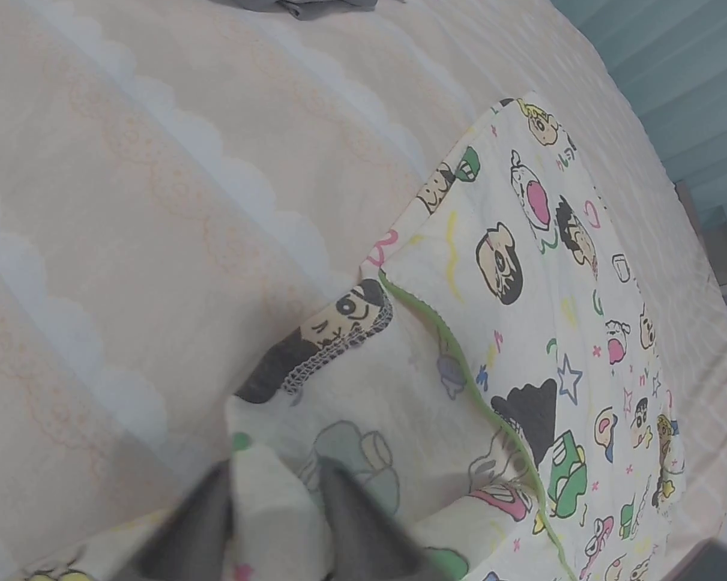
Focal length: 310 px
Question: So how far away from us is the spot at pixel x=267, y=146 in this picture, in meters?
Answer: 0.108 m

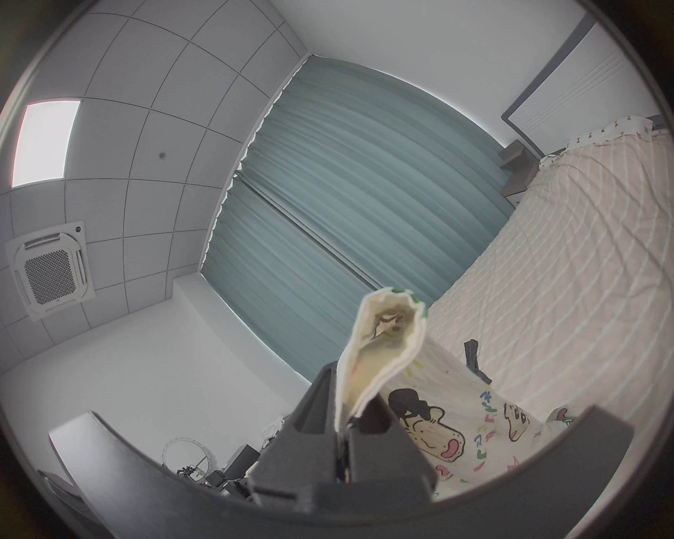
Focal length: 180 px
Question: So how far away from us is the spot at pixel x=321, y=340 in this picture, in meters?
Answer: 1.976 m

